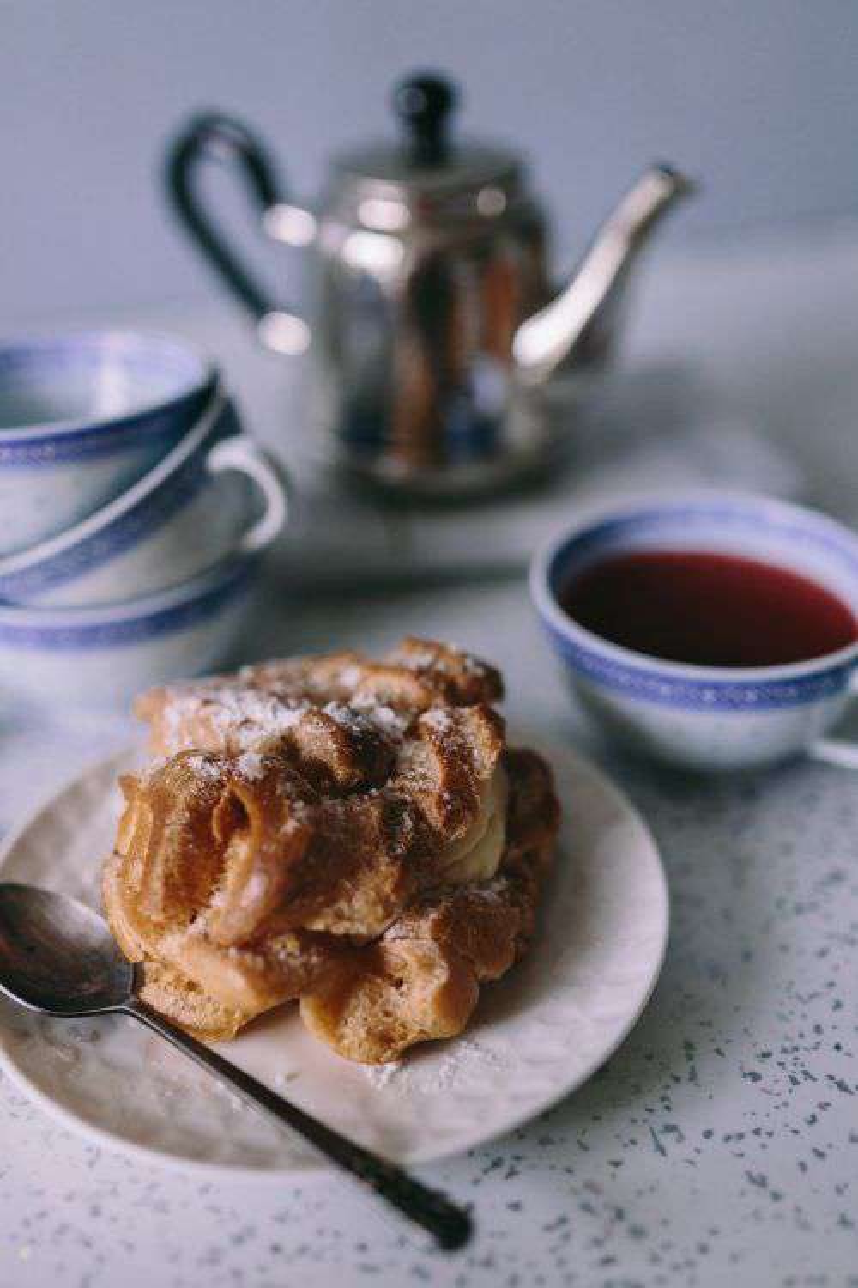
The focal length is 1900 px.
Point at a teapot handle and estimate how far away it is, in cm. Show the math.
Pixel: (205, 227)
Edges: (196, 117), (280, 351)
Apparent size = √((280 - 196)² + (351 - 117)²) = 249 px
True size ≈ 9.4 cm
Depth = focal length × true size / apparent size = 1900 × 9.4 / 249 = 71.7 cm
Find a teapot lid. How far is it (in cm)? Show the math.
Pixel: (429, 153)
Edges: (335, 157), (519, 174)
Apparent size = √((519 - 335)² + (174 - 157)²) = 185 px
True size ≈ 6.7 cm
Depth = focal length × true size / apparent size = 1900 × 6.7 / 185 = 68.8 cm
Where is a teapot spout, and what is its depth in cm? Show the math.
Pixel: (596, 284)
Edges: (529, 385), (671, 169)
Apparent size = √((671 - 529)² + (385 - 169)²) = 258 px
True size ≈ 9.5 cm
Depth = focal length × true size / apparent size = 1900 × 9.5 / 258 = 70.0 cm
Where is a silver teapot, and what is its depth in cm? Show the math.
Pixel: (429, 292)
Edges: (182, 133), (574, 385)
Apparent size = √((574 - 182)² + (385 - 133)²) = 466 px
True size ≈ 17.1 cm
Depth = focal length × true size / apparent size = 1900 × 17.1 / 466 = 69.7 cm
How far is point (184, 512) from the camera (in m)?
0.617
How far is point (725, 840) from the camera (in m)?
0.595
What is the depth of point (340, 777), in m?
0.521
